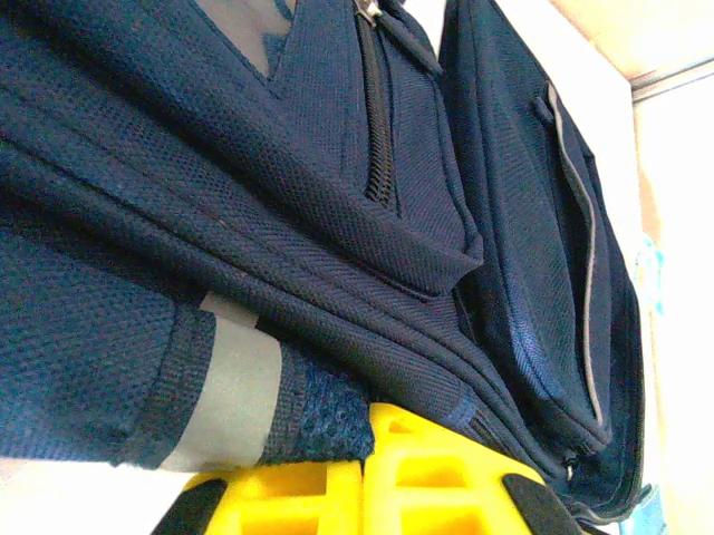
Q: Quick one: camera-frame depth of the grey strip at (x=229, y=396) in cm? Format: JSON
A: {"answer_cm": 6}
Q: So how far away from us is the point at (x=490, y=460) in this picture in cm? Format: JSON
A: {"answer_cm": 7}
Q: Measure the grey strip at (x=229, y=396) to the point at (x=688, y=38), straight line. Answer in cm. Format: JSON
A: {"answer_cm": 75}
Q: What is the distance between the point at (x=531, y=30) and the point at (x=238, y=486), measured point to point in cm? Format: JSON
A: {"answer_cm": 50}
